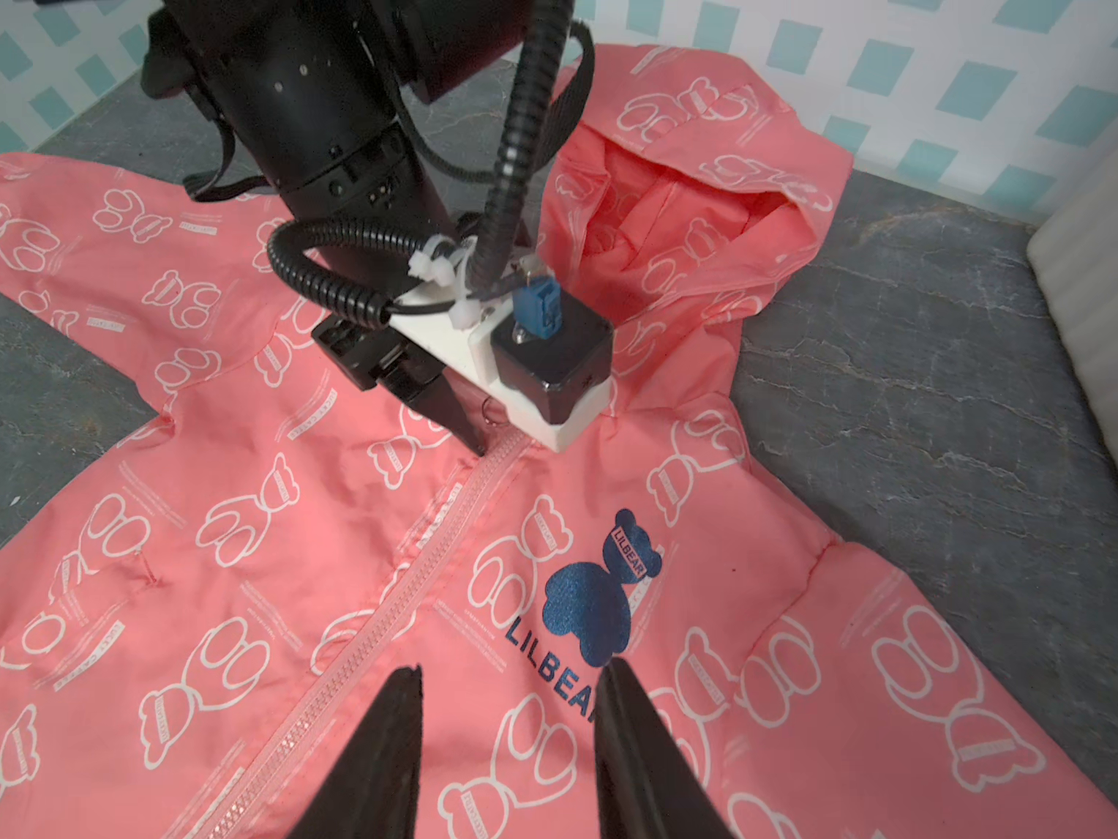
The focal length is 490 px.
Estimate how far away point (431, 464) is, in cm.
28.6
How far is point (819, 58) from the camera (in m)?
0.366
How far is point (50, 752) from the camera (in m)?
0.243
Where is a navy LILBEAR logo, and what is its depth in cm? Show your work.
Position in the image: (588, 605)
Edges: (564, 635), (653, 549)
Size in the image = sqrt((653 - 564)**2 + (635 - 549)**2) = 124 px
Physical size ~ 5.9 cm
Depth = focal length * physical size / size in the image = 490 * 5.9 / 124 = 23.3 cm
